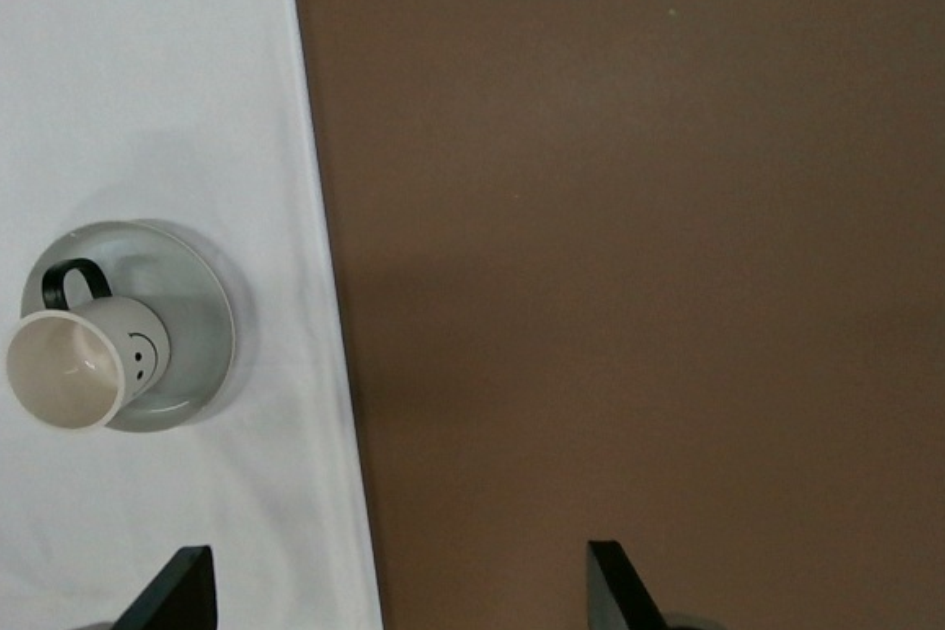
Measured in the wrist cam image, the gray plate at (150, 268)'s vertical distance from the end effector's aim line is 2.5 inches up.
Aligning the TCP with the gray plate requires a shift to the left.
The distance from the camera to the gray plate is 20.8 inches.
